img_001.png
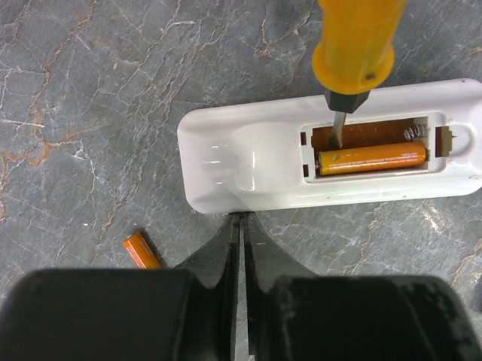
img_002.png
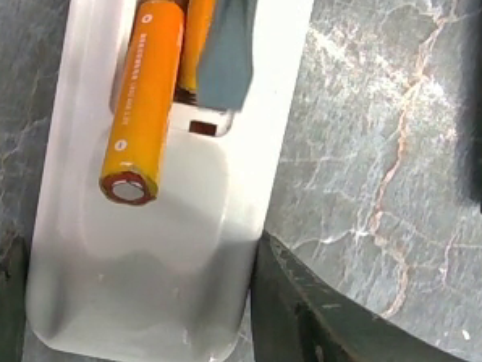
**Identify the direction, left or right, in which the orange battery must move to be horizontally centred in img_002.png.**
right

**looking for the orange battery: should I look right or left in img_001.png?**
right

